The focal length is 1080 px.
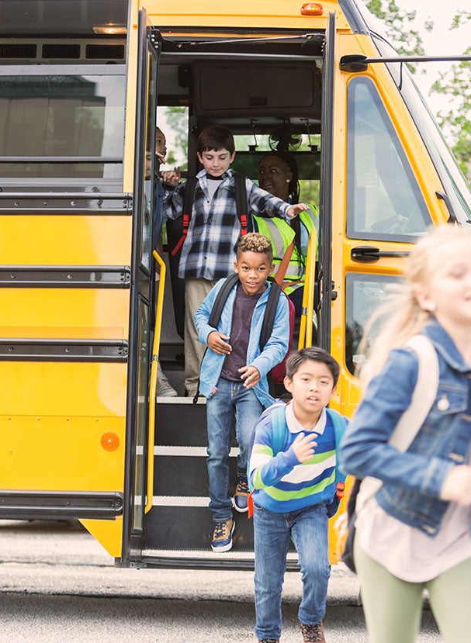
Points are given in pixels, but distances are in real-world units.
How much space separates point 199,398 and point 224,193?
1143mm

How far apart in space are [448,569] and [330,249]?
8.42 ft

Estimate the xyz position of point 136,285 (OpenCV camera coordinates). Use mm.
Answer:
(-449, -165, 4849)

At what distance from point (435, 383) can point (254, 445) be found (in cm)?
165

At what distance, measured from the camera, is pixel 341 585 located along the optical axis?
696 cm

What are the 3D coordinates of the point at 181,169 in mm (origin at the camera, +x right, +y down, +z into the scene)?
(-376, -1068, 7534)

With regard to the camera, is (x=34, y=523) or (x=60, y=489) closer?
(x=60, y=489)

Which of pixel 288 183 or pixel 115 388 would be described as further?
pixel 288 183

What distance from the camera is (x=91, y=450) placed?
487 cm

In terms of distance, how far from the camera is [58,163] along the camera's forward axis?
4.95 metres

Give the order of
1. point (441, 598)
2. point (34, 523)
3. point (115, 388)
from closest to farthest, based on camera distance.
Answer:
1. point (441, 598)
2. point (115, 388)
3. point (34, 523)

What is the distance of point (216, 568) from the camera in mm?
4935

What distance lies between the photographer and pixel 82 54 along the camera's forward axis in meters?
5.16

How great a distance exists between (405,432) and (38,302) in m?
2.83

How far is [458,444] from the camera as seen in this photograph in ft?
7.80

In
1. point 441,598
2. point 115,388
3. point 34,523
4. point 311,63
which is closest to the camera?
point 441,598

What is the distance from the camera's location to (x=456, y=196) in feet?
16.8

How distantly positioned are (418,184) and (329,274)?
625 millimetres

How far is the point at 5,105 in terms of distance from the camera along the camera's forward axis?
16.3 ft

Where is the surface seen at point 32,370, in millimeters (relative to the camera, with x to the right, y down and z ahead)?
(-922, 223, 4885)

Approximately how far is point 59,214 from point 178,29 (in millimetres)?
1052

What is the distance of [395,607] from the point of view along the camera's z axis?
2422 mm

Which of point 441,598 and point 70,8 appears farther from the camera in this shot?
point 70,8
